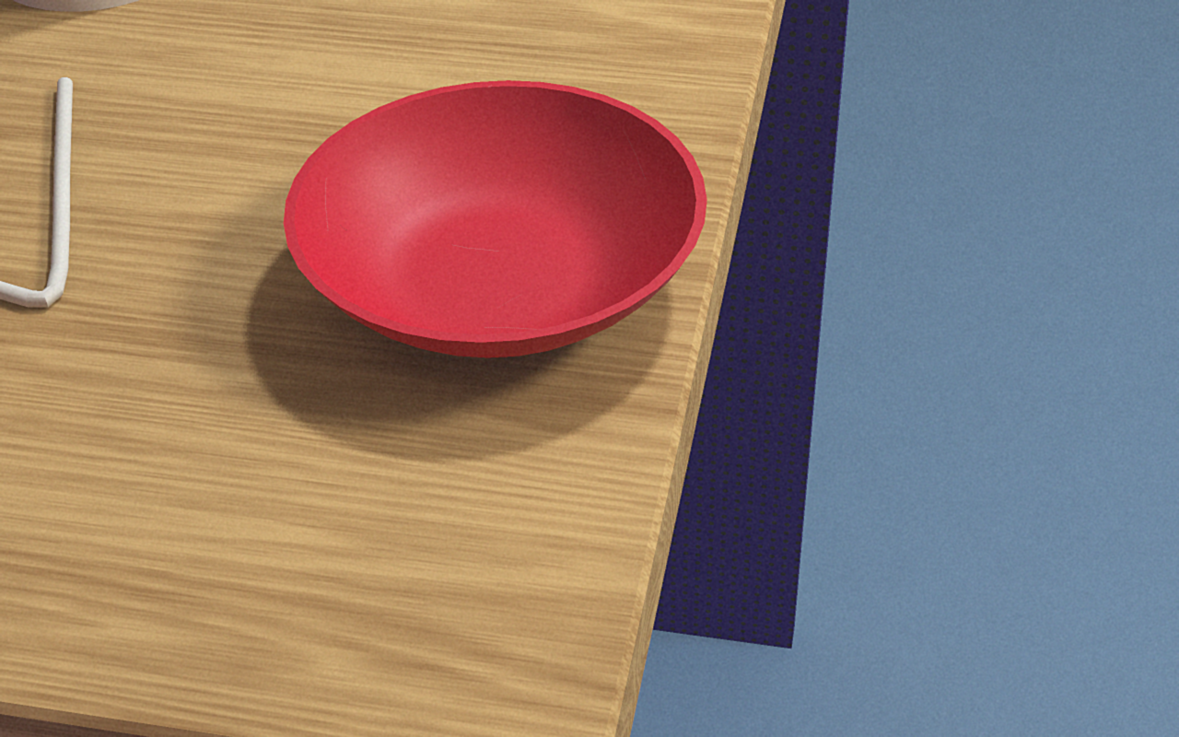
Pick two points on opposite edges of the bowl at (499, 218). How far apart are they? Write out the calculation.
True size ≈ 11.6 cm
Endpoints: (284, 218), (705, 218)
Size in the image = 705 − 284 = 421 px
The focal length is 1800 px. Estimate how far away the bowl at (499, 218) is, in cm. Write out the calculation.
Depth = focal length × true size ÷ size in the image = 1800 × 11.6 ÷ 421 = 49.6 cm
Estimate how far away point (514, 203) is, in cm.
53.8
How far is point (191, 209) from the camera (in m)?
0.55
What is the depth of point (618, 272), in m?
0.51
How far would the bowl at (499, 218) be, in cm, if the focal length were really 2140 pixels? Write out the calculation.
Depth = focal length × true size ÷ size in the image = 2140 × 11.6 ÷ 421 = 59.0 cm
